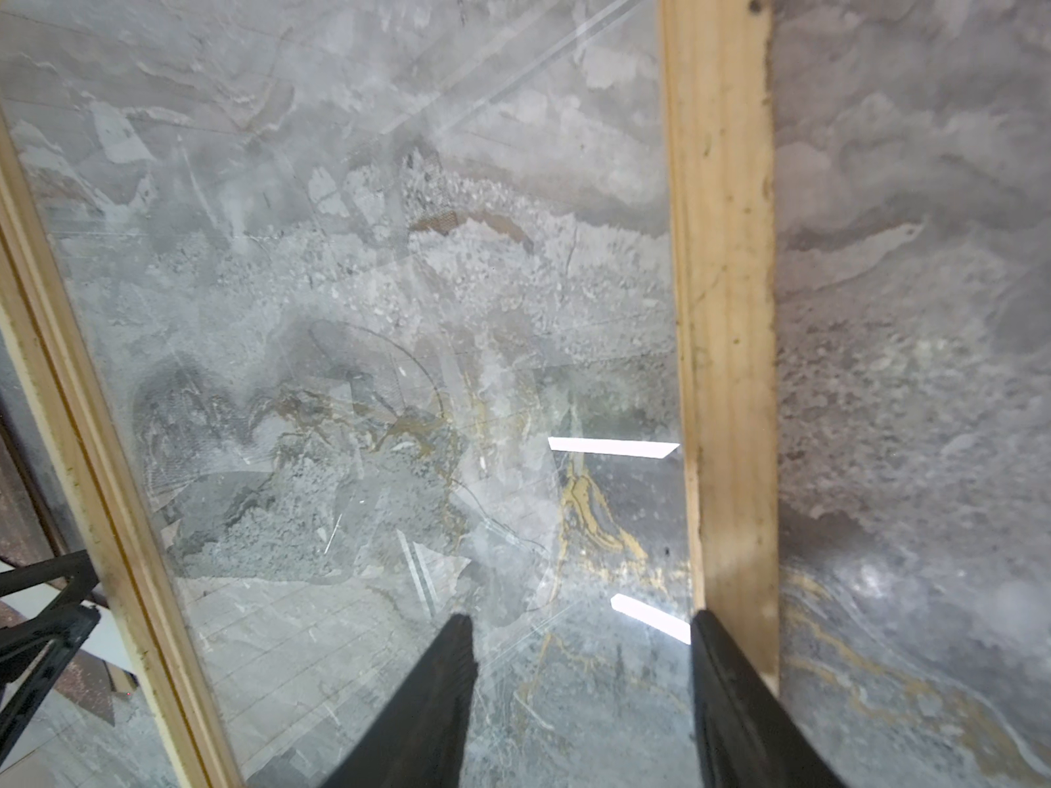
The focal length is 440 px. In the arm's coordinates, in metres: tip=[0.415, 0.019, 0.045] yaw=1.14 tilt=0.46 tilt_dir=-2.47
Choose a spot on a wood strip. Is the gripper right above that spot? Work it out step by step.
Wood strip: at (713, 351)
Going straight down, the gripper lands at: (621, 552)
Offset right in the image ~ 0.022 m
Offset up in the image ~ 0.057 m
Image right, in the arm's axes = (cos(yaw), sin(yaw)) = (cos(1.14), sin(1.14)) = (0.418, 0.909)
Image up, in the arm's axes = (-sin(yaw), cos(yaw)) = (-0.909, 0.418)
Move = offset right * image right + offset up * image up = 0.022 * (0.418, 0.909) + 0.057 * (-0.909, 0.418) = (-0.043, 0.044) m
Target = tip + move = (0.415, 0.019) + (-0.043, 0.044) = (0.372, 0.063) m
Distance to move = sqrt((-0.043)**2 + 0.044**2) = 0.062 m
Lined up (within 0.02 m)? 0.062 >= 0.02, so no
